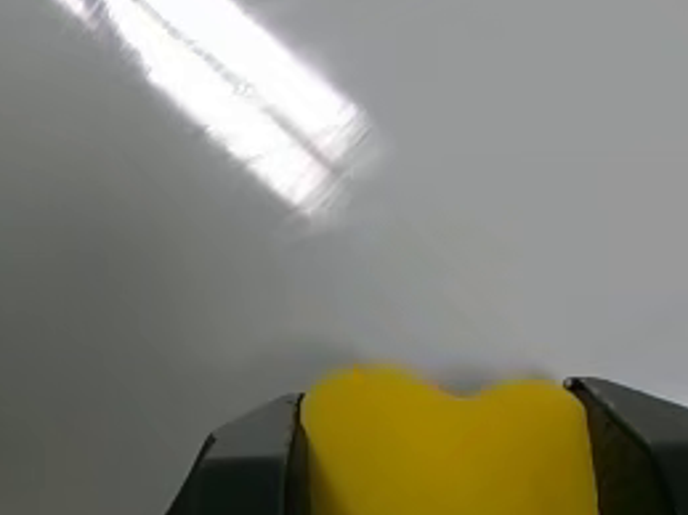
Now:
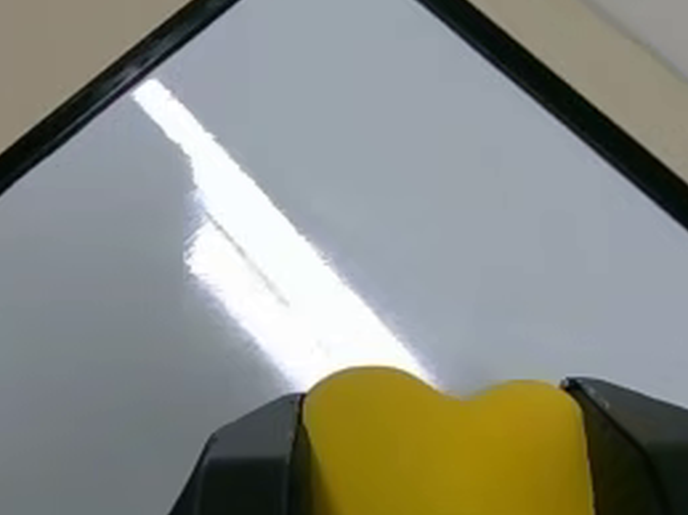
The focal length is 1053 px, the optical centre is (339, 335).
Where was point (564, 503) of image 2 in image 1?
moved
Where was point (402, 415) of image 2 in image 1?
moved
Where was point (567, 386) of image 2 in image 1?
on the gripper
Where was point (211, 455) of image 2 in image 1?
on the gripper
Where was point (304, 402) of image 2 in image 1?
on the gripper
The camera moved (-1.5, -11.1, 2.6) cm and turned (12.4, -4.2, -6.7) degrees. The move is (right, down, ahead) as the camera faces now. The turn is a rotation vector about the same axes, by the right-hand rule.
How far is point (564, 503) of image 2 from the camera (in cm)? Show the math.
Same point in image 1: it moved, so can't triangulate
Depth by eye ≈ 9.3 cm
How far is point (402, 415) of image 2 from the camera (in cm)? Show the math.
Same point in image 1: it moved, so can't triangulate
Depth by eye ≈ 9.7 cm
